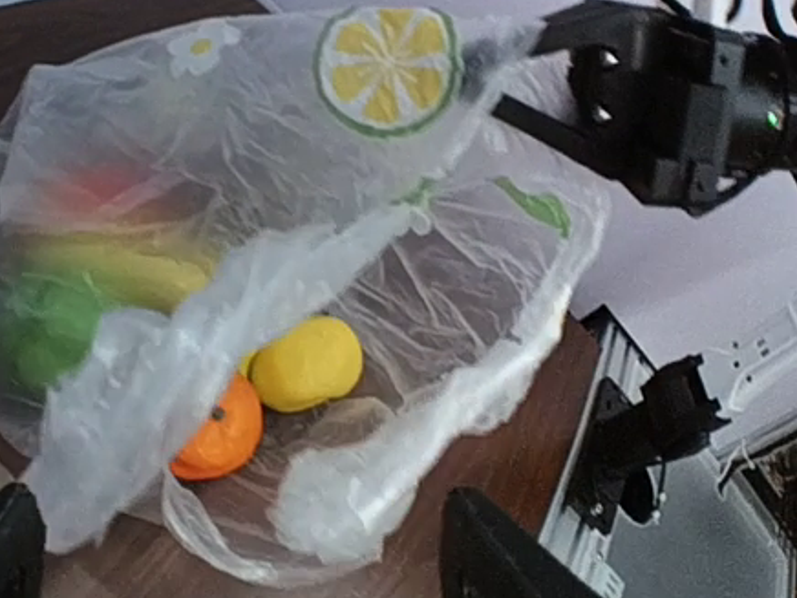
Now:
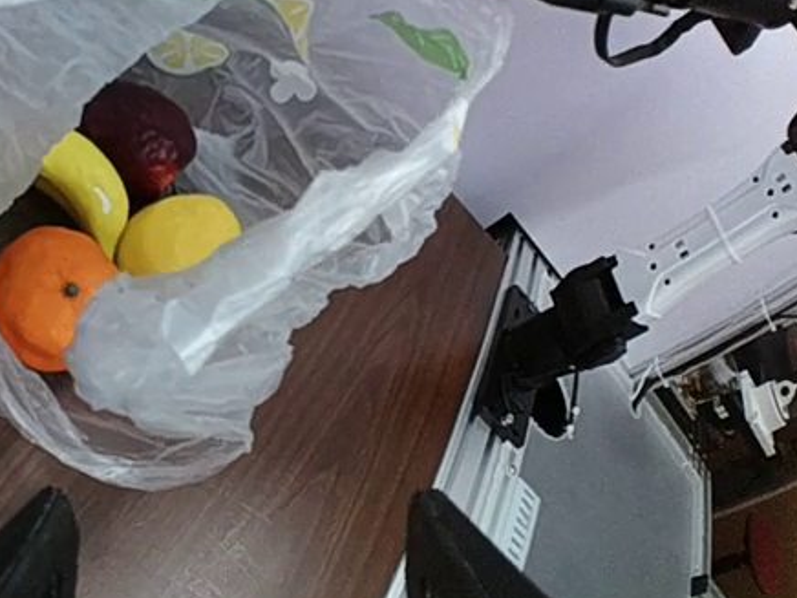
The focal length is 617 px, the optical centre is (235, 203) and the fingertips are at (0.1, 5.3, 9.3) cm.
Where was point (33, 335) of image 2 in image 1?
[187, 455]
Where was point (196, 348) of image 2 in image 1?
[370, 511]
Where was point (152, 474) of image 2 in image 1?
[289, 575]
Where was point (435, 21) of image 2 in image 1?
[543, 189]
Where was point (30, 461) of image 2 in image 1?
[168, 556]
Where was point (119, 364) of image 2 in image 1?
[314, 522]
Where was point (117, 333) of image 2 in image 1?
[314, 501]
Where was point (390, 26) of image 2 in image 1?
[502, 188]
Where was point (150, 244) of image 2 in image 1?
[282, 363]
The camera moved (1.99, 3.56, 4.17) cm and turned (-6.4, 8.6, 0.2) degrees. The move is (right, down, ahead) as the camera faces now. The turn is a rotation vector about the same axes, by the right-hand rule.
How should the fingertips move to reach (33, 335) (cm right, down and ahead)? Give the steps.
In image 1: (187, 455)
Lens distortion: too large to triangulate
Depth by eye ≈ 29.0 cm
Right of the camera ≈ -10.0 cm
Down from the camera ≈ 6.6 cm
Offset = (right, down, depth) - fingertips = (-10.0, 6.6, 29.0) - (0.1, 5.3, 9.3) = (-10.1, 1.3, 19.7) cm
Would the fingertips close on that exact spot? no
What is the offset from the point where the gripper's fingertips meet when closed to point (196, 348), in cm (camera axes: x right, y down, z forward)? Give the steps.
In image 1: (370, 511)
Lens distortion: too large to triangulate
Depth by eye ≈ 11.0 cm
Right of the camera = (x - centre x) * depth / focal length = (196 - 235) * 11.0 / 617 = -0.7 cm
Down from the camera = (y - centre y) * depth / focal length = (348 - 203) * 11.0 / 617 = 2.6 cm
Offset = (right, down, depth) - fingertips = (-0.7, 2.6, 11.0) - (0.1, 5.3, 9.3) = (-0.8, -2.7, 1.7) cm
Would the fingertips close on that exact spot? no
